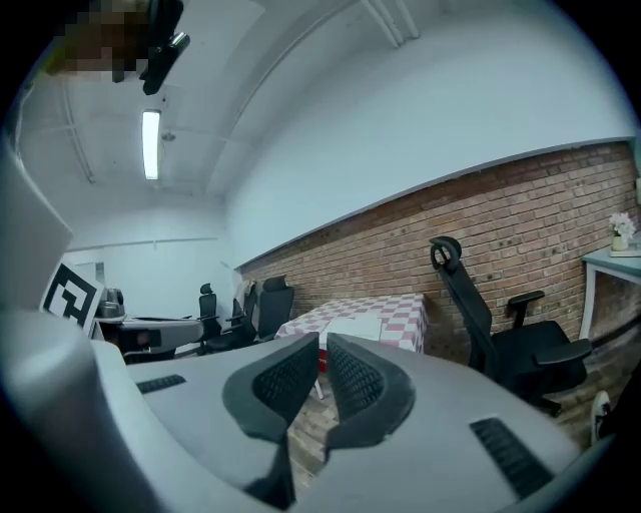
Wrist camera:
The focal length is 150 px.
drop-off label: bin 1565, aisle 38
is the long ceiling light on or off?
the ceiling light is on.
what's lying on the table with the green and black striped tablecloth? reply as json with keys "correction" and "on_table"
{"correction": "the tablecloth is pink and white checked, not green and black striped", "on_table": "a flat white sheet"}
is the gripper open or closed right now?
it's nearly closed, with just a narrow gap between the two black fingers.
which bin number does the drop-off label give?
the label says bin 1565.
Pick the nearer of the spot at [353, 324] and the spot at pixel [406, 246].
The spot at [353, 324]
